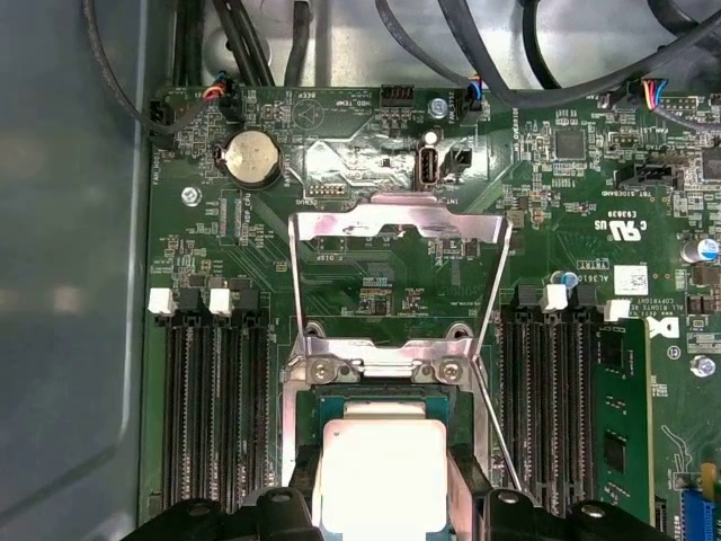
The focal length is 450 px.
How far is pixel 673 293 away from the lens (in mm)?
170

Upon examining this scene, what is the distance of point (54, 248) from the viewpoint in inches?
4.74

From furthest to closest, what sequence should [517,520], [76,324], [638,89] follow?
[638,89], [76,324], [517,520]

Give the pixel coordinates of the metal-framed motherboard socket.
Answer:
(379, 363)

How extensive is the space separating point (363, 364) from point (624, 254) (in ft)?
0.357

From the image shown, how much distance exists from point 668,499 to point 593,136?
0.140 m

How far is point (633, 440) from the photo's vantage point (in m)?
0.140

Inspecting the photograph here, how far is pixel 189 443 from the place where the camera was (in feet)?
0.531

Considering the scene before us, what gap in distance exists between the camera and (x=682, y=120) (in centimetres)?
15.7

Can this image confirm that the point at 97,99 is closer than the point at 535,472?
Yes

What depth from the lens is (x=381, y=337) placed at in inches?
6.58

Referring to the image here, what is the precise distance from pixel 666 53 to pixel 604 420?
0.443 feet

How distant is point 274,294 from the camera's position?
16.8 cm

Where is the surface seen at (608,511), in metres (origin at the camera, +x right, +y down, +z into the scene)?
(0.057, 0.054, 0.101)

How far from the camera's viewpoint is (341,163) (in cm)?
17.2

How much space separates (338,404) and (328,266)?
5.0 centimetres

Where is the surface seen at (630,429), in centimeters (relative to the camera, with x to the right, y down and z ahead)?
(8.7, 5.0, 14.2)

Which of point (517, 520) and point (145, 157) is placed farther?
point (145, 157)
